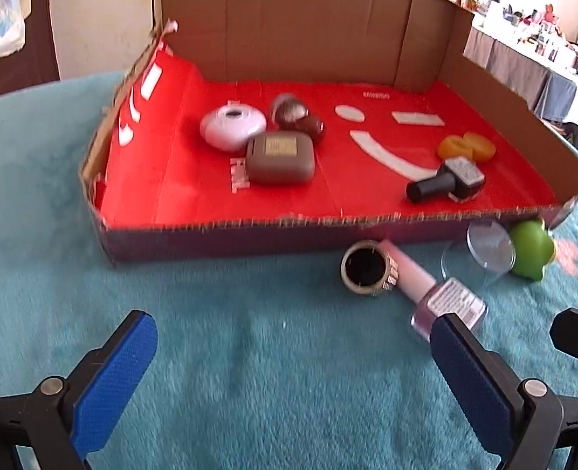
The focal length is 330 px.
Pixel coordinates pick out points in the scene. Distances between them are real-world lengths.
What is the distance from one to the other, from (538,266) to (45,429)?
0.270 meters

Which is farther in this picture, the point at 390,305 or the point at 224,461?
the point at 390,305

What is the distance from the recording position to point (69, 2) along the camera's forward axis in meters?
0.882

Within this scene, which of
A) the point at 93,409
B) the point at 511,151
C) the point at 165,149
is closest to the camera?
the point at 93,409

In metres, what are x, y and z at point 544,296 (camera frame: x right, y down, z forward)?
(0.190, 0.048, 0.192)

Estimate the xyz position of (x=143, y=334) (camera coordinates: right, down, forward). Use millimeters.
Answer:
(-48, 33, 99)

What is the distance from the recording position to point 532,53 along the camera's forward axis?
1.131m

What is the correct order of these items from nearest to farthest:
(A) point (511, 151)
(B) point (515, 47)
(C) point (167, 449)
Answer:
(C) point (167, 449) → (A) point (511, 151) → (B) point (515, 47)

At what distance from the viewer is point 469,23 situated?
298 millimetres

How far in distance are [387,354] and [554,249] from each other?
14.9cm

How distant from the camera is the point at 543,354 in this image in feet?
0.525

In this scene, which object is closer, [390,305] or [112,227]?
[112,227]

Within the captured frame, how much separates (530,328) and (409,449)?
0.399ft

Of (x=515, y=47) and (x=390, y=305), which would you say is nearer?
(x=390, y=305)

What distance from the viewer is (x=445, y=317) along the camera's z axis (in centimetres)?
10.0

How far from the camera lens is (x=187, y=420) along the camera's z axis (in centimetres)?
12.7

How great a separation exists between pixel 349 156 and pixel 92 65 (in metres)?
1.418

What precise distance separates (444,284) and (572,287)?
0.150 metres

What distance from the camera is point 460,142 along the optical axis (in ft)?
0.929

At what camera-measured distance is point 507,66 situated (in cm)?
103.6

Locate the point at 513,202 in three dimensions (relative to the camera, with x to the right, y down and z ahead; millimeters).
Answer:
(206, -28, 255)

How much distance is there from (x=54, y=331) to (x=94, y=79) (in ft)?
1.215

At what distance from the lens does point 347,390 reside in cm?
14.6
